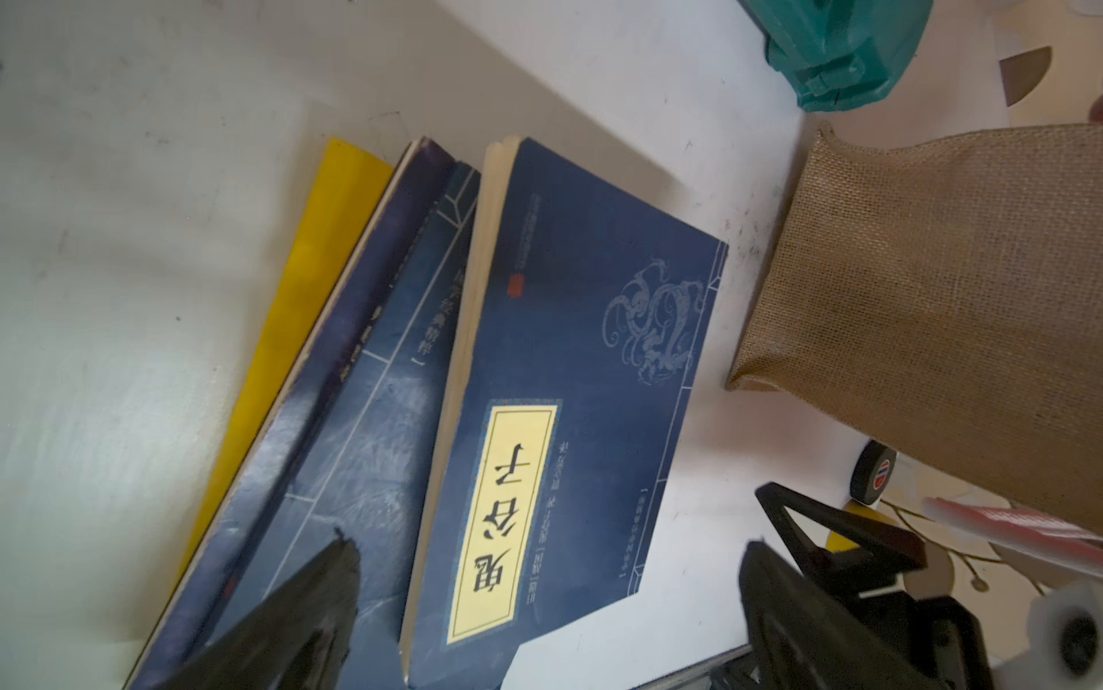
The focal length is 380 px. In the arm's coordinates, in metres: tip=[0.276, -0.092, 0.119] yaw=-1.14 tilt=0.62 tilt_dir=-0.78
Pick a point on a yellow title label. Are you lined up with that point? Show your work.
Yellow title label: at (519, 427)
Going straight down, the gripper lands at: (470, 464)
Offset right in the image ~ 0.020 m
Offset up in the image ~ 0.008 m
Image right, in the arm's axes = (cos(yaw), sin(yaw)) = (cos(-1.14), sin(-1.14)) = (0.418, -0.909)
Image up, in the arm's axes = (-sin(yaw), cos(yaw)) = (0.909, 0.418)
Move = offset right * image right + offset up * image up = 0.020 * (0.418, -0.909) + 0.008 * (0.909, 0.418) = (0.016, -0.015) m
Goal = tip + move = (0.276, -0.092) + (0.016, -0.015) = (0.292, -0.107) m
Distance to move = sqrt(0.016**2 + (-0.015)**2) = 0.022 m
Lined up (within 0.02 m)? 0.022 >= 0.02, so no
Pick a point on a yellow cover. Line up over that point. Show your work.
Yellow cover: at (354, 176)
Going straight down, the gripper lands at: (470, 464)
Offset right in the image ~ -0.021 m
Offset up in the image ~ 0.091 m
Image right, in the arm's axes = (cos(yaw), sin(yaw)) = (cos(-1.14), sin(-1.14)) = (0.418, -0.909)
Image up, in the arm's axes = (-sin(yaw), cos(yaw)) = (0.909, 0.418)
Move = offset right * image right + offset up * image up = -0.021 * (0.418, -0.909) + 0.091 * (0.909, 0.418) = (0.074, 0.057) m
Goal = tip + move = (0.276, -0.092) + (0.074, 0.057) = (0.350, -0.035) m
Distance to move = sqrt(0.074**2 + 0.057**2) = 0.093 m
Lined up already (within 0.02 m)? 0.093 >= 0.02, so no
